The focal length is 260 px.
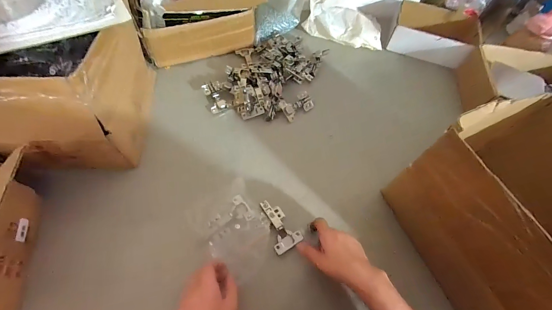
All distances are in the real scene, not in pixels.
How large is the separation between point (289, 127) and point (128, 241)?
1.496ft

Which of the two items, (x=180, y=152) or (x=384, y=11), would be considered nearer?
(x=180, y=152)

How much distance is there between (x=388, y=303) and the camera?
1.201ft

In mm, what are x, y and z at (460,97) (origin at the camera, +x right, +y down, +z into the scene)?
(570, -178, 793)

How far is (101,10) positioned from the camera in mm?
458

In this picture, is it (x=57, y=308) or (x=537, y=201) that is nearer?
(x=57, y=308)

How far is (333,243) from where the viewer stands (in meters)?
0.439

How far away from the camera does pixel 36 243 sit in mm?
478

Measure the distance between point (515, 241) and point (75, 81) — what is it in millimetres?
661

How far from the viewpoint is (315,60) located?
0.794 meters

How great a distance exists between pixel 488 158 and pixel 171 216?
80.3cm

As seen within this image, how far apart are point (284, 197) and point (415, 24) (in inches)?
34.51

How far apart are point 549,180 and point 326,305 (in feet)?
1.790

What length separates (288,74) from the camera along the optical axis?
747mm

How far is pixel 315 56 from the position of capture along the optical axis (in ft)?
2.639

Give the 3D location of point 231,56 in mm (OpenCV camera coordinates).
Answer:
(-136, -301, 786)

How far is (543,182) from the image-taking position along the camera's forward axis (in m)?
0.566

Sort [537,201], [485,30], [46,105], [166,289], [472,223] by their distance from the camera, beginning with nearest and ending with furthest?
[472,223], [46,105], [166,289], [537,201], [485,30]

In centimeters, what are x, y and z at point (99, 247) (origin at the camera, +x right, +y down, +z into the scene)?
(-36.2, 18.9, 52.6)

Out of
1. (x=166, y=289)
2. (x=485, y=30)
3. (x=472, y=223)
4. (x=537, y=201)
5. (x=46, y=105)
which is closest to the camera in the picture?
(x=472, y=223)

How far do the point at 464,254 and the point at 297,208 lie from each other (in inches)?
11.54

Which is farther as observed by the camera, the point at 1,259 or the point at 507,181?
the point at 507,181

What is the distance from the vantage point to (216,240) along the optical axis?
0.500 m
